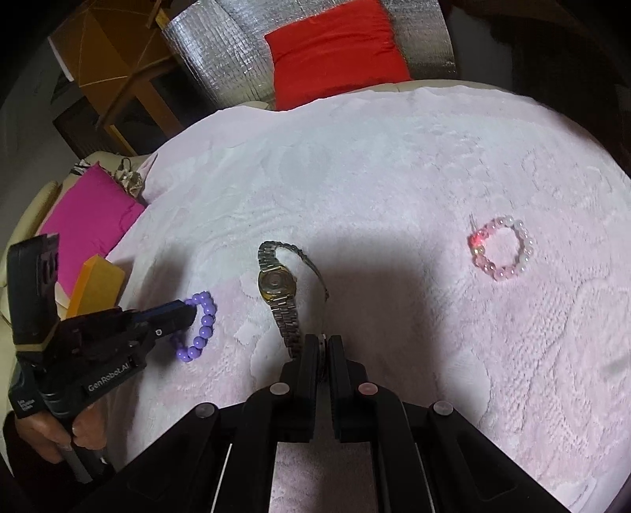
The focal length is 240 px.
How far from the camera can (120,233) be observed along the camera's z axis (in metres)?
0.500

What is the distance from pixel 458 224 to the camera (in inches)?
5.54

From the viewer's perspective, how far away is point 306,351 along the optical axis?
0.104m

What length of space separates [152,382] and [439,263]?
9.74 inches

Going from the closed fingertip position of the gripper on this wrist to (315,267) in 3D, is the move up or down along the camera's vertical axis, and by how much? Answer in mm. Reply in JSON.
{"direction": "up", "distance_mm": 44}

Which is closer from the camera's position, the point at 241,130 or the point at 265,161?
the point at 265,161

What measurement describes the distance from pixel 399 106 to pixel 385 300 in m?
0.291

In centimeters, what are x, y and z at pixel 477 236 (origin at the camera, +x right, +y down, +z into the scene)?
(10.2, -2.7, 13.1)

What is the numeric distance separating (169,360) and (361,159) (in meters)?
0.255

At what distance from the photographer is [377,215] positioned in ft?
0.554

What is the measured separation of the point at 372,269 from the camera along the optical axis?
0.484ft

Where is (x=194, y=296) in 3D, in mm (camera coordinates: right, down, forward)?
(-106, 16, 187)

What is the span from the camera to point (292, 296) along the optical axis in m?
0.155

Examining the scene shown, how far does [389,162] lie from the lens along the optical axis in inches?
7.74

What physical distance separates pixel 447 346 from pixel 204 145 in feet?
2.031

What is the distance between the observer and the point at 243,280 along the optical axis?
0.589 ft

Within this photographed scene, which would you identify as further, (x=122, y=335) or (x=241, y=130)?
(x=241, y=130)

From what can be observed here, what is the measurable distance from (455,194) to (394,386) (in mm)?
140

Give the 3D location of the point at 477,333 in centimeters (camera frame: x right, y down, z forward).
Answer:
(8.2, 2.8, 10.4)

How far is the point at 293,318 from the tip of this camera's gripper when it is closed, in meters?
0.027

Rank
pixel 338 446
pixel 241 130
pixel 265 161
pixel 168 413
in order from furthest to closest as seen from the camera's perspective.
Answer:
pixel 241 130
pixel 265 161
pixel 168 413
pixel 338 446

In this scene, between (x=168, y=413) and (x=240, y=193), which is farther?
(x=240, y=193)

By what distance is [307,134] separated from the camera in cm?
30.0

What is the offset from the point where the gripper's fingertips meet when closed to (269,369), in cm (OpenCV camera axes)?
(-3.1, 1.8, 0.5)

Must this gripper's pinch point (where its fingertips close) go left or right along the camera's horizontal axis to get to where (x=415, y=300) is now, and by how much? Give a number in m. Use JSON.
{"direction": "right", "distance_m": 0.052}

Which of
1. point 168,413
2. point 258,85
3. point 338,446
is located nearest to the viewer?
point 338,446

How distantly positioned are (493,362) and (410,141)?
21.2cm
